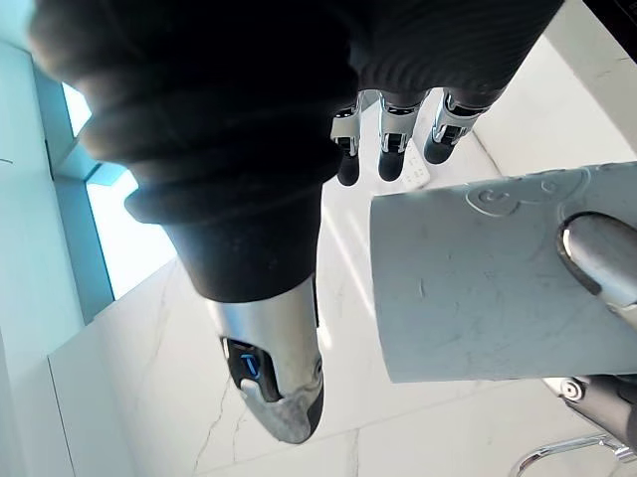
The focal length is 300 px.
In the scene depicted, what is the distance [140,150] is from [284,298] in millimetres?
40

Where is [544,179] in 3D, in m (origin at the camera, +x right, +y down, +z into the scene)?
(0.062, -0.019, 0.079)

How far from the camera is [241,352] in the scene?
0.07 meters

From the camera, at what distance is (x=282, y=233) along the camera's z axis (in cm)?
6.3

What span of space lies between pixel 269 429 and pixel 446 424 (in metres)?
0.56

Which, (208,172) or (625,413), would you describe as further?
(625,413)

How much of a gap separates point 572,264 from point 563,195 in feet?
0.06

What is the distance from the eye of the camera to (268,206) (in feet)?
0.19

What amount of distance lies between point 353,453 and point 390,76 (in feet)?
2.20

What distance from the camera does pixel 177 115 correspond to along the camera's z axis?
4.7 centimetres

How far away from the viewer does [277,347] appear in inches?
2.80

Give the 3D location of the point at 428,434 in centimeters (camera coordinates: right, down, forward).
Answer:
(20.8, 32.5, 52.9)

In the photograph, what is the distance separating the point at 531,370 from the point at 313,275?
2.74 inches

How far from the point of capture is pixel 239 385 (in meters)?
0.07

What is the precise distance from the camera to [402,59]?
75mm

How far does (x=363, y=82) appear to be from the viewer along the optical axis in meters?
0.08

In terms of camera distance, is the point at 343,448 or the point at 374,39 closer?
the point at 374,39

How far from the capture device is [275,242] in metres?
0.06

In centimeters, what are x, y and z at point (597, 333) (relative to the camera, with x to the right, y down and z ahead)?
(7.6, 2.2, 7.9)

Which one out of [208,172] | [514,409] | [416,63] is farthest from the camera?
[514,409]

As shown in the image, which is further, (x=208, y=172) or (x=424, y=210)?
(x=424, y=210)

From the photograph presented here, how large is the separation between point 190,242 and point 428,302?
0.197 ft

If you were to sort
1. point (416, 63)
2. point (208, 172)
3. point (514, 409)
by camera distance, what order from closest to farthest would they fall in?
point (208, 172) < point (416, 63) < point (514, 409)
